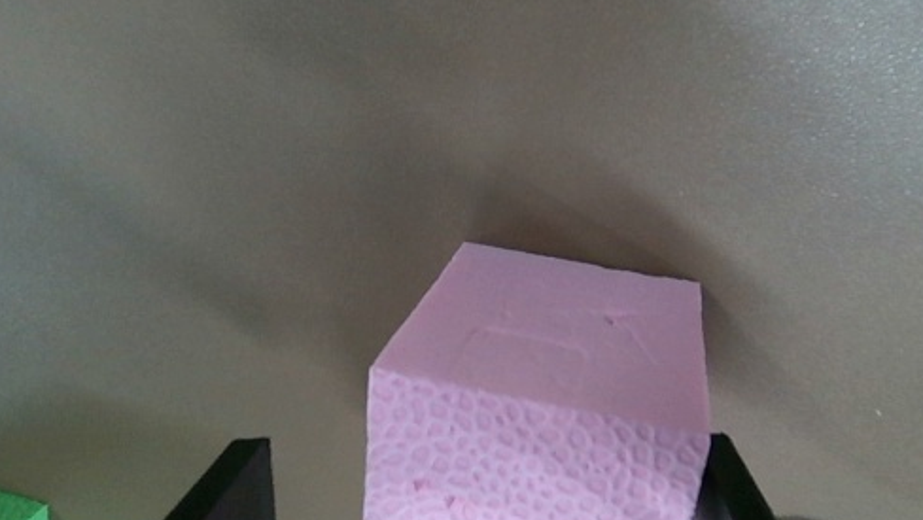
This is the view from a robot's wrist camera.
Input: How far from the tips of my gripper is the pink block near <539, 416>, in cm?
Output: My estimate: 4.9cm.
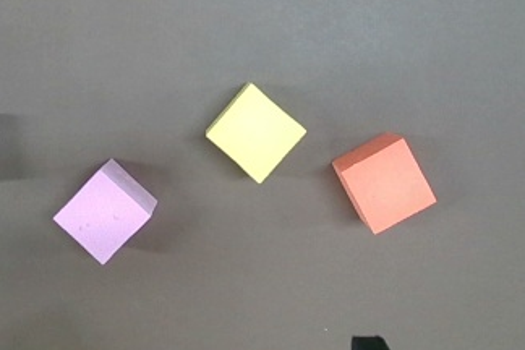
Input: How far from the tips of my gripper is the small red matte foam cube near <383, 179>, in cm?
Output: My estimate: 39.9cm.
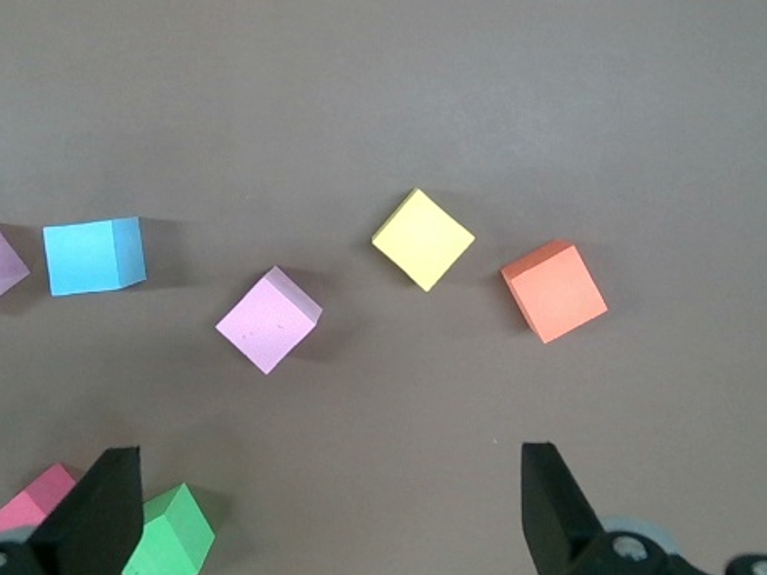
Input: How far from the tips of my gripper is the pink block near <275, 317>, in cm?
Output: My estimate: 38.0cm.
